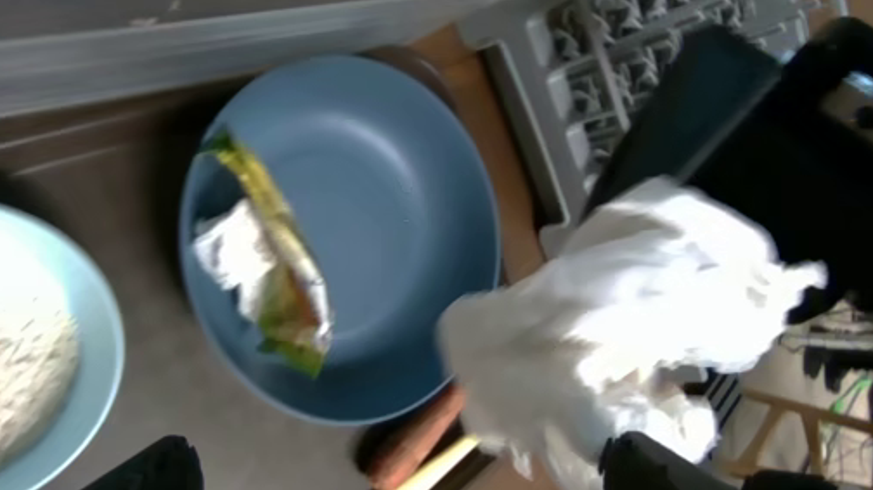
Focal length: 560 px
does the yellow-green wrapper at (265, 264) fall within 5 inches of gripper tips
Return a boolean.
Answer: false
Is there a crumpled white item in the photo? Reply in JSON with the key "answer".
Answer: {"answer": "yes"}
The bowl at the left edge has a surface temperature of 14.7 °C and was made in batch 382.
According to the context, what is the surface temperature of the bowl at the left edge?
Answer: The bowl's surface temperature is 14.7 °C.
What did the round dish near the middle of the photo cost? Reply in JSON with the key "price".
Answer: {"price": "can't tell from the photo"}
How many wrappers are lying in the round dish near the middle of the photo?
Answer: There is one wrapper in the dish.
